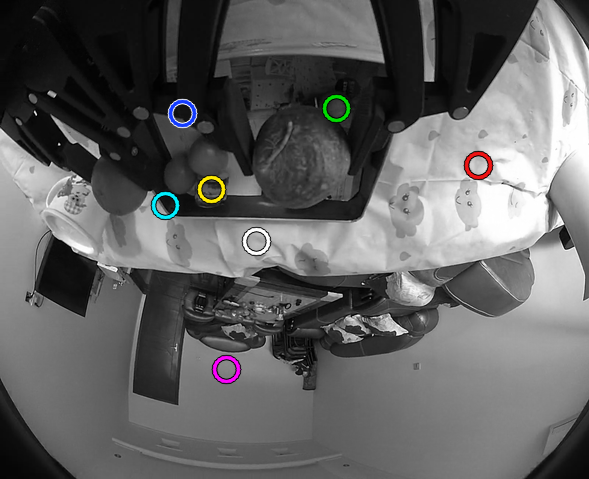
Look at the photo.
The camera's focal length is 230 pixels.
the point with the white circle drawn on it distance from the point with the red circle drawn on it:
27 centimetres.
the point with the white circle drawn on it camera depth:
25 centimetres.
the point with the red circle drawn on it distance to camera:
19 centimetres.
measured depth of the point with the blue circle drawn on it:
7 centimetres.
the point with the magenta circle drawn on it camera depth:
337 centimetres.
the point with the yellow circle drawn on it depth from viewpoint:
20 centimetres.
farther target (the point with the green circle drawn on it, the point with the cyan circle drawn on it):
The point with the cyan circle drawn on it.
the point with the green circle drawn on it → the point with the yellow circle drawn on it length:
13 centimetres.
